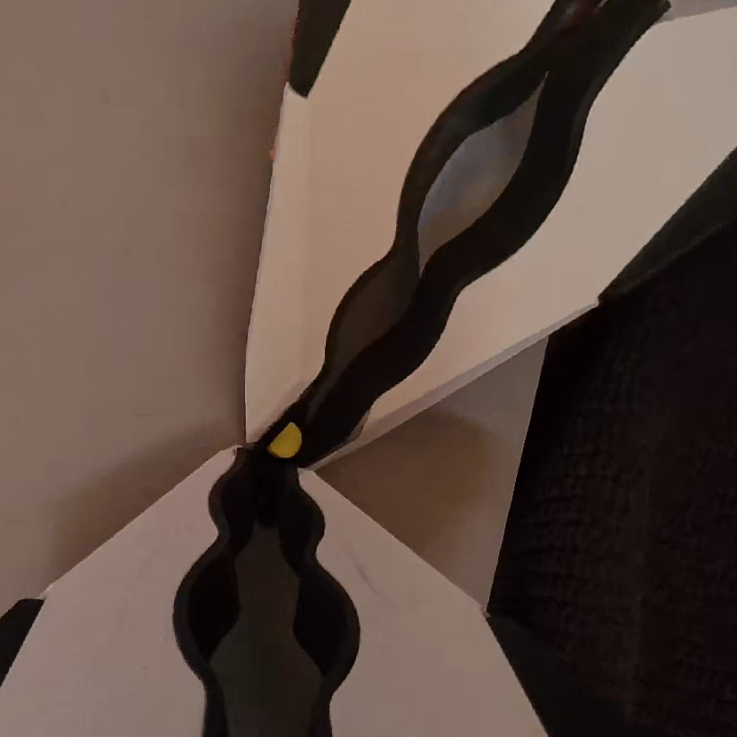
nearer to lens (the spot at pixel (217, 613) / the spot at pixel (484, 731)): The spot at pixel (484, 731).
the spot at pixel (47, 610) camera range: 9 cm.
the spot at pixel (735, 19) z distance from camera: 12 cm.
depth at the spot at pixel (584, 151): 12 cm.
